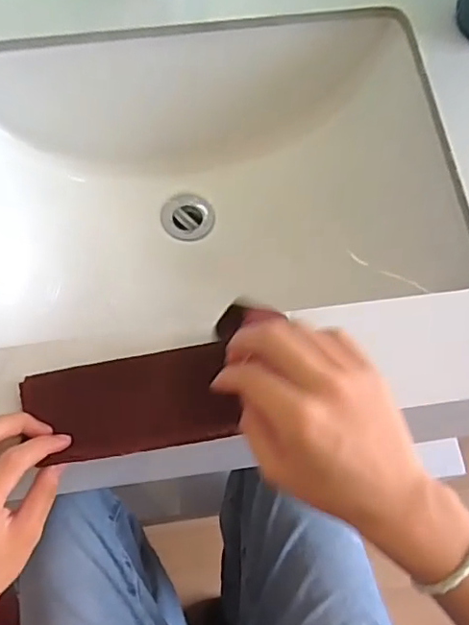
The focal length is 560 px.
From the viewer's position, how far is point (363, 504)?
30.8 cm

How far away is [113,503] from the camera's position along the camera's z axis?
0.697 meters

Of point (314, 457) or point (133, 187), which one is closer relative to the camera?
point (314, 457)

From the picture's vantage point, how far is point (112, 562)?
617 millimetres

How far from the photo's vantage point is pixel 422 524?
307 millimetres

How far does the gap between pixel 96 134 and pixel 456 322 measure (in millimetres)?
419

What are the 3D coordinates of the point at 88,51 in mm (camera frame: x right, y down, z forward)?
(-147, -247, 628)

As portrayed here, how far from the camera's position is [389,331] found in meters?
0.487

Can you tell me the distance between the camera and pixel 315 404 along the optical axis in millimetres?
311

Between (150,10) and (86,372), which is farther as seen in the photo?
(150,10)

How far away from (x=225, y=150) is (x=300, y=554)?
456 mm

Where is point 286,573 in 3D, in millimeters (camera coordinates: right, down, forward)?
(60, 290, 583)

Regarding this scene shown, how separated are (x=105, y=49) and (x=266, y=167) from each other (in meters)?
0.199

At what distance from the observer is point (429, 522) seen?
1.013 feet

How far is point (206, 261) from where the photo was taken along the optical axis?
0.678 metres

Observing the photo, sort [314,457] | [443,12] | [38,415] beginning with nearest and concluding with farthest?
[314,457] → [38,415] → [443,12]

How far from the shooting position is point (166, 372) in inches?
16.54

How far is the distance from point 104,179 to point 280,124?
19.9 cm

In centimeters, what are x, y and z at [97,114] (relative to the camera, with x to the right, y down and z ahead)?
(-14.7, -19.7, 65.1)

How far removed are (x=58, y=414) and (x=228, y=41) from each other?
0.431 metres

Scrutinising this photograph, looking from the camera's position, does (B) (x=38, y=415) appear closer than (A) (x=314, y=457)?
No

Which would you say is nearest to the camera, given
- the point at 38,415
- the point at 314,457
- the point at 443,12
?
the point at 314,457

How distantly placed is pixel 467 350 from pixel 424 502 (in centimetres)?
19.2
